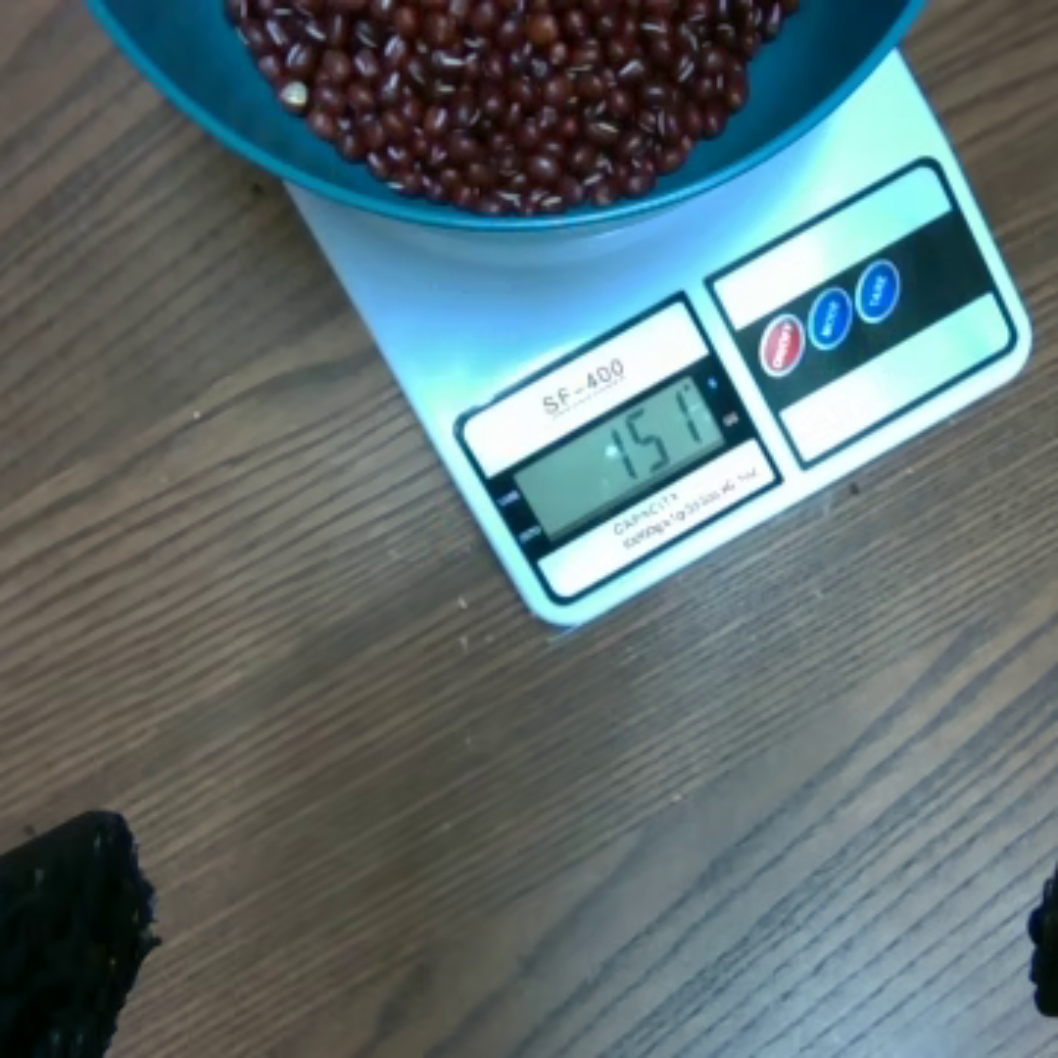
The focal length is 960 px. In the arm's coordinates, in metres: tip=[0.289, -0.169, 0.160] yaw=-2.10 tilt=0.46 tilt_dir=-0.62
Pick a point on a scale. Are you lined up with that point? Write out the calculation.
Scale: pixel (659, 368)
Where the gripper would land: (585, 660)
Offset right in the image ≈ 0.018 m
Offset up in the image ≈ 0.076 m
Image right, in the arm's axes = (cos(yaw), sin(yaw)) = (cos(-2.10), sin(-2.10)) = (-0.505, -0.863)
Image up, in the arm's axes = (-sin(yaw), cos(yaw)) = (0.863, -0.505)
Move = offset right × image right + offset up × image up = 0.018 × (-0.505, -0.863) + 0.076 × (0.863, -0.505) = (0.056, -0.054) m
Goal = tip + move = (0.289, -0.169) + (0.056, -0.054) = (0.345, -0.223) m
Length of the move = √(0.056² + (-0.054)²) = 0.078 m
Lined up (within 0.02 m)? 0.078 ≥ 0.02, so no
